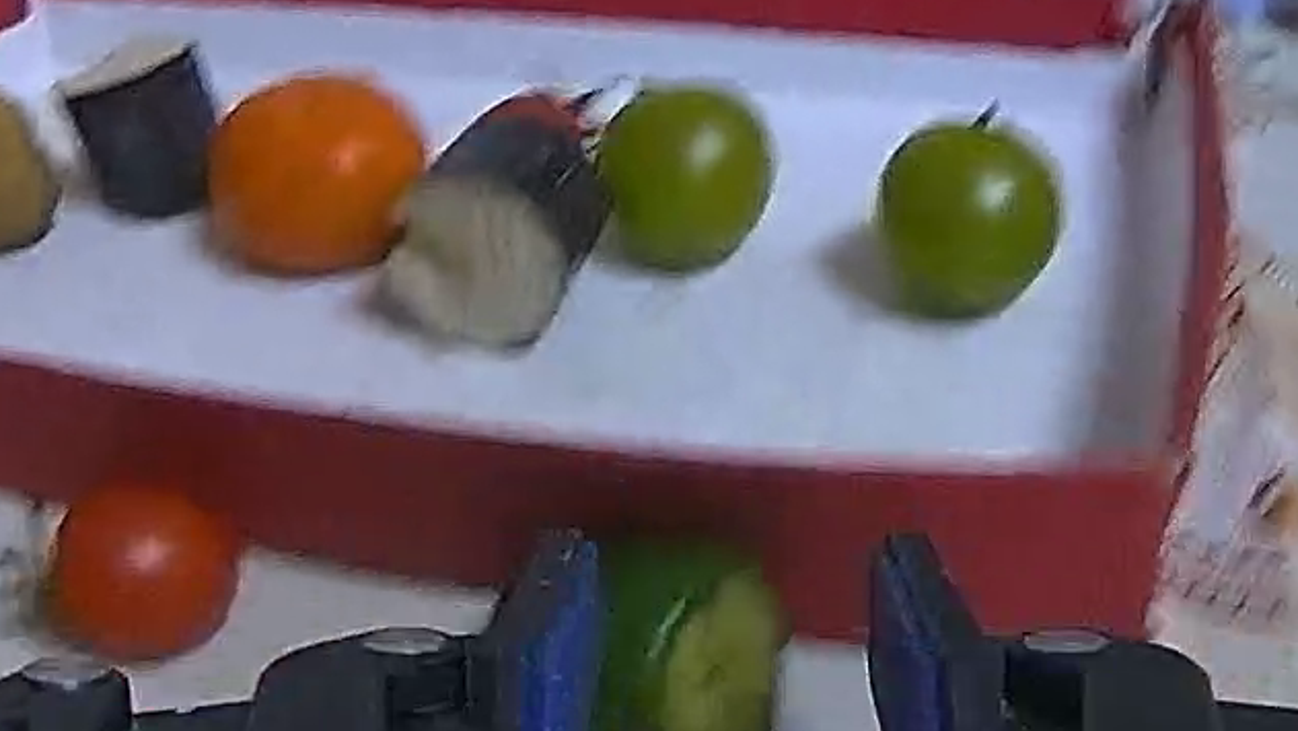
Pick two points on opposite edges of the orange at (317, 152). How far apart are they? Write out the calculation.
Physical size: about 4.0 cm
Edges: (317, 75), (317, 274)
Apparent size = 274 - 75 = 199 px
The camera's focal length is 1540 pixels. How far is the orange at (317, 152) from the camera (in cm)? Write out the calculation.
Distance from the camera = focal length * physical size / apparent size = 1540 * 4.0 / 199 = 31.0 cm
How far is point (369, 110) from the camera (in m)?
0.302
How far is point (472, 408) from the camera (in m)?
0.264
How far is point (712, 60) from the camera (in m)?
0.373
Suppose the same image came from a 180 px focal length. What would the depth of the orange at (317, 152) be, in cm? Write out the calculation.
Distance from the camera = focal length * physical size / apparent size = 180 * 4.0 / 199 = 3.6 cm
